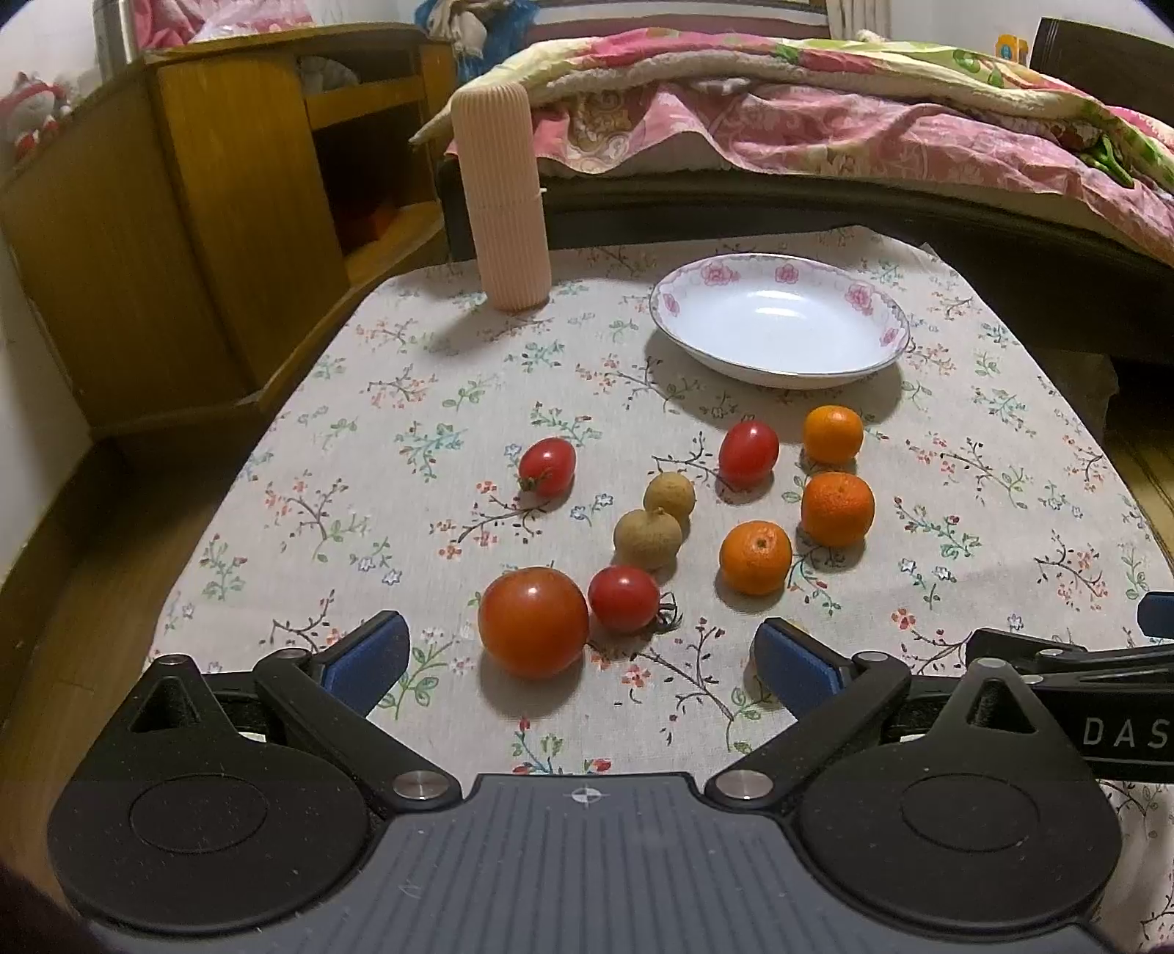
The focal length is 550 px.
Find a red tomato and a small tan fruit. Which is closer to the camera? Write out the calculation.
Red tomato: at (621, 594), depth ≈ 21.6 cm
Small tan fruit: at (646, 538), depth ≈ 23.8 cm
Compare the depths: 21.6 < 23.8
Closer to the camera: red tomato
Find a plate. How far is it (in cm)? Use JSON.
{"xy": [760, 319], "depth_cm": 38.8}
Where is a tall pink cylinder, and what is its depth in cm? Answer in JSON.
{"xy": [491, 117], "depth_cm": 32.3}
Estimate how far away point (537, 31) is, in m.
1.985
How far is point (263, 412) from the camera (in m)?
0.671
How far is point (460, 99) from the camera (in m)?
0.313
